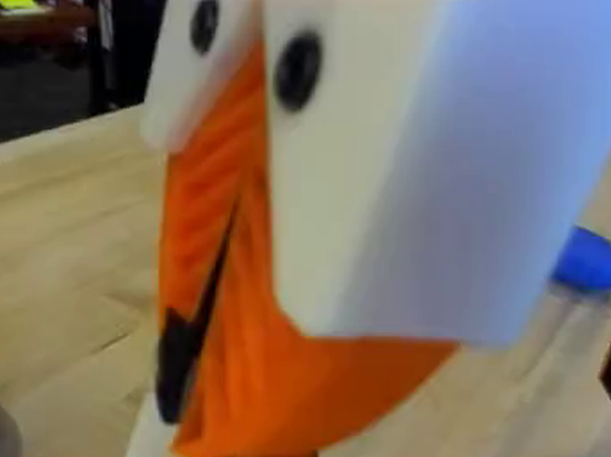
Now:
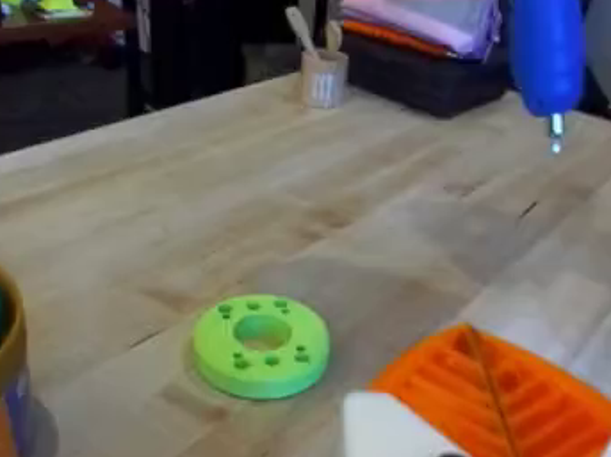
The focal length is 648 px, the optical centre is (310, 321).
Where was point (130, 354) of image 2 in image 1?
[97, 358]
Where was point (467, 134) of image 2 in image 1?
hidden
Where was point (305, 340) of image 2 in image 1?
hidden
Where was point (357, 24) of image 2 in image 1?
hidden
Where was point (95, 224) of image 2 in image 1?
[58, 226]
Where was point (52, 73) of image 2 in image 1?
[12, 71]
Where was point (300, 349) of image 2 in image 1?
hidden
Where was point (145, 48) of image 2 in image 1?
[107, 46]
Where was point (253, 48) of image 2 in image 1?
hidden
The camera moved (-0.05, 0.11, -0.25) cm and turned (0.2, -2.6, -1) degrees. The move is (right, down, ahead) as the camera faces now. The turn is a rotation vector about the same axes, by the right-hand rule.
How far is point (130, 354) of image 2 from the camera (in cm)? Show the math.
Match in image 1: (97, 358)
Lens distortion: small
Without the rotation = (97, 358) rotated by (-0.2, 2.6, 1) degrees = (128, 356)
Parallax in x = 128 - 130 = -2 px, too small to triangulate
Depth by eye ≈ 42.3 cm
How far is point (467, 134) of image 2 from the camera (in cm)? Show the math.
Match in image 1: hidden, so can't triangulate
Depth by eye ≈ 81.7 cm
